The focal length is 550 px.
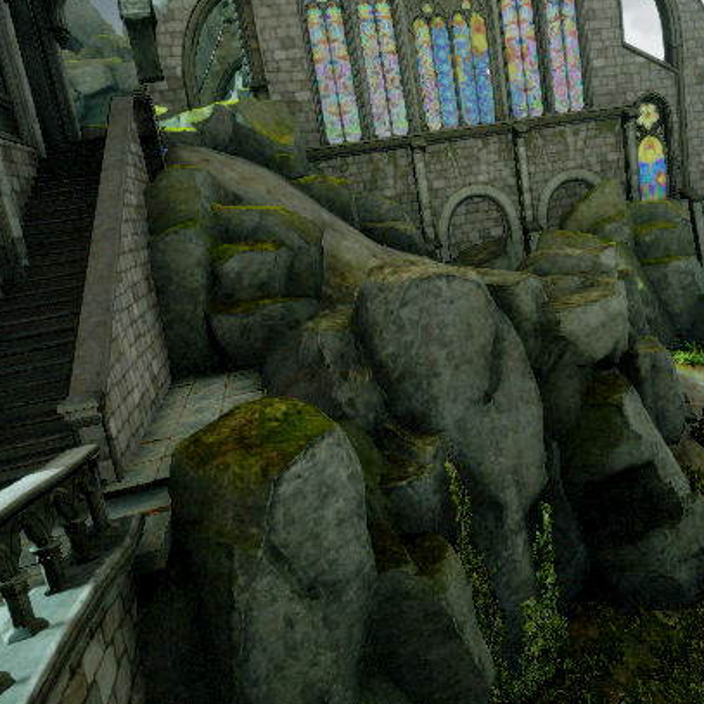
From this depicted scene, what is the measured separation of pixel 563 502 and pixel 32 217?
43.6 feet

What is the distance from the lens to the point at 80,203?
42.9 feet

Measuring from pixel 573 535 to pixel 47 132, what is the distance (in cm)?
1802

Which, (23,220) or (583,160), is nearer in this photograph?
(23,220)

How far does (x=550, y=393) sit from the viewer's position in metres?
11.6

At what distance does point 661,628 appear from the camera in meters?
11.5

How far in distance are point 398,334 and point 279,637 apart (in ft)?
16.4

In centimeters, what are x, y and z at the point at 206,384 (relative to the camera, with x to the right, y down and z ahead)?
(-325, 67, 1292)

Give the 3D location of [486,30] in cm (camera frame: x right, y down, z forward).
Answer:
(606, -1447, 2316)

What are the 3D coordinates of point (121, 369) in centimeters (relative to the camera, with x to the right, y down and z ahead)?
(-392, 24, 989)

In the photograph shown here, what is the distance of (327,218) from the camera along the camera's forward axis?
56.5 feet

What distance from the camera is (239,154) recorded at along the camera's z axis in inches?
777

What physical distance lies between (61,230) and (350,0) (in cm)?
1656

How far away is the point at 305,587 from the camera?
7.55 m

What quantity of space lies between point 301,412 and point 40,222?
8.37 m

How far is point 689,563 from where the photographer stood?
38.0ft

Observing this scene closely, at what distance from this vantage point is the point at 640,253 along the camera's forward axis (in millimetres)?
23122

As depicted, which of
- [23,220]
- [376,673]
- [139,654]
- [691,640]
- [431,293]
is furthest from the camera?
[23,220]

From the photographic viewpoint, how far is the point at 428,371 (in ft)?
32.5

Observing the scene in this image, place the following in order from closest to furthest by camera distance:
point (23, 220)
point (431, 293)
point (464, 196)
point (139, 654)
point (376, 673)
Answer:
point (139, 654), point (376, 673), point (431, 293), point (23, 220), point (464, 196)

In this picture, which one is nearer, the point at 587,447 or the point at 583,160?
the point at 587,447

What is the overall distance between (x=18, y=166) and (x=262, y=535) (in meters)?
10.9

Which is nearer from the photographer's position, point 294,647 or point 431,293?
point 294,647
